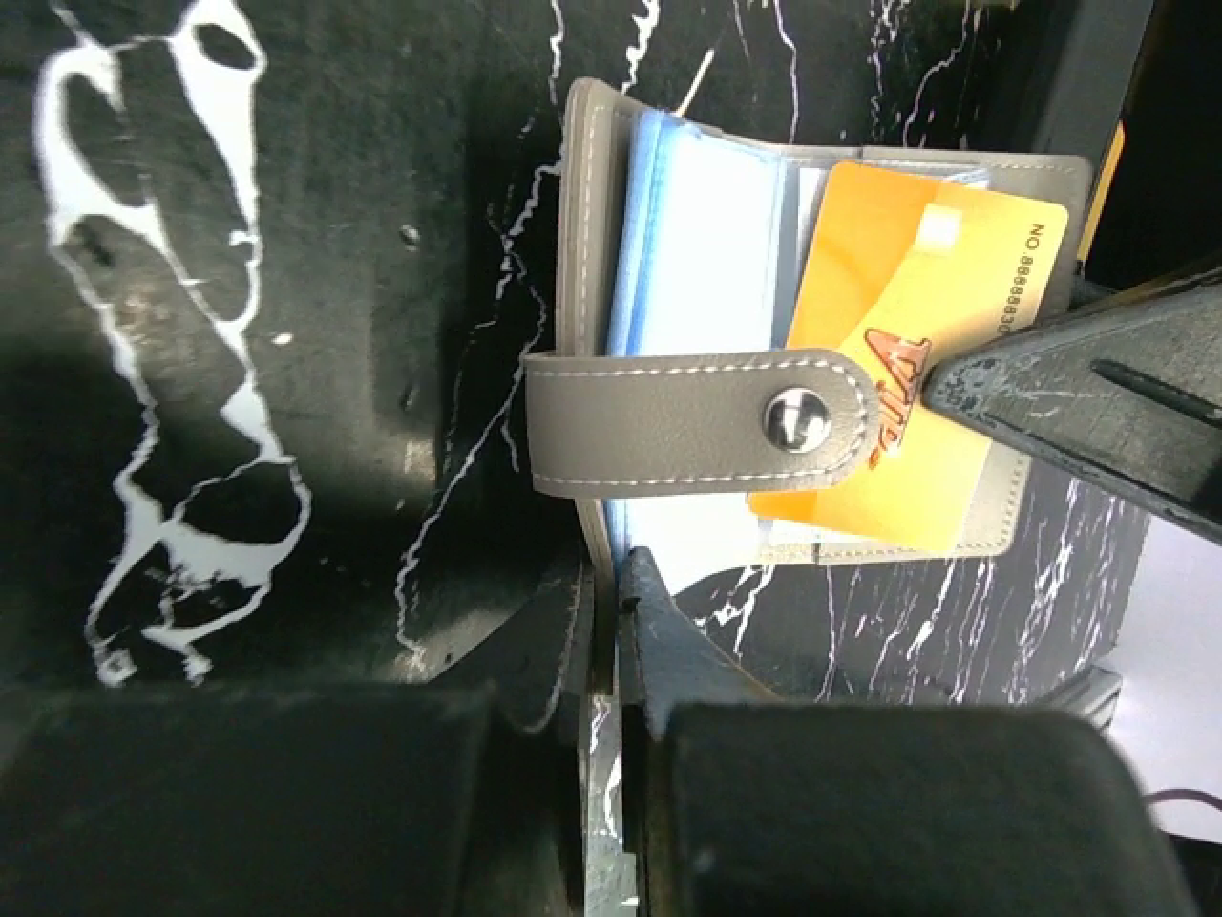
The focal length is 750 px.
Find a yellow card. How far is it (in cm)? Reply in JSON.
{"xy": [927, 268], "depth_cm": 16.7}
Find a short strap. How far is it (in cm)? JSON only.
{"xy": [621, 425], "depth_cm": 10.9}
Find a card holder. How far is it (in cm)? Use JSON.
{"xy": [600, 115], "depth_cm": 11.2}
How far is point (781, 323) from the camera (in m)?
0.163
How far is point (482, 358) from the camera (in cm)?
13.3
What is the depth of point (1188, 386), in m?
0.162
